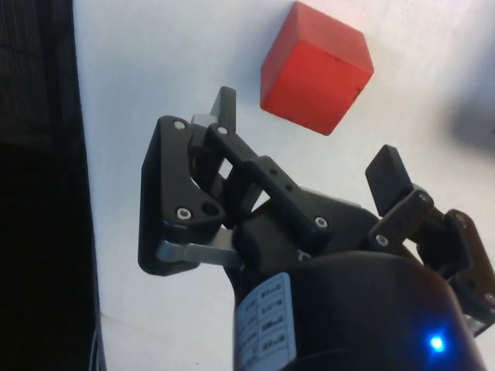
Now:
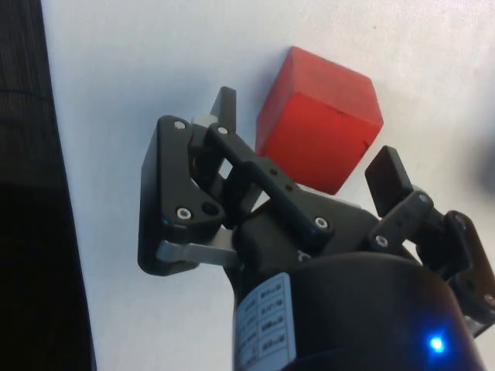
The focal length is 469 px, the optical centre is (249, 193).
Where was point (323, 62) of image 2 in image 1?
[322, 16]
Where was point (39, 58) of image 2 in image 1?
[26, 13]
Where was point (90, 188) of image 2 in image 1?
[103, 129]
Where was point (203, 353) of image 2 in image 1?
[198, 289]
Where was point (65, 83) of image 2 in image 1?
[87, 28]
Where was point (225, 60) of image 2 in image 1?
[235, 11]
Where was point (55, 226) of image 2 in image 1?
[41, 183]
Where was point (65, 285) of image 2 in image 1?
[53, 241]
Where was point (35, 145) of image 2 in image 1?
[21, 102]
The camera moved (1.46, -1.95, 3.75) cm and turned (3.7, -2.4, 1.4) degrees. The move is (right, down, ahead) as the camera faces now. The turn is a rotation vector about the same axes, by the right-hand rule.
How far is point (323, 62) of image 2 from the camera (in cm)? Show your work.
Match in image 1: (322, 16)
Lens distortion: small
With the camera's turn undone = (322, 16) rotated by (-3.7, 2.4, -1.4) degrees = (336, 47)
Parallax in y = 47 − 62 = -15 px
Pixels from centre = 47 − 193 = -146 px
Depth = (focal length × move down − pixels from centre × move ahead) / parallax = (469 × (-1.95) − (-146) × 3.75) / (-15) = (-914.55 − (-547.5)) / (-15) = -367.05 / (-15) = 24.5 cm
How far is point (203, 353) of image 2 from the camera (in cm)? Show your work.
Match in image 1: (198, 289)
Lens distortion: small
With the camera's turn undone = (198, 289) rotated by (-3.7, 2.4, -1.4) degrees = (220, 322)
Parallax in y = 322 − 353 = -31 px
Pixels from centre = 322 − 193 = 129 px
Depth = (focal length × move down − pixels from centre × move ahead) / parallax = (469 × (-1.95) − 129 × 3.75) / (-31) = (-914.55 − 483.75) / (-31) = -1398.3 / (-31) = 45.1 cm
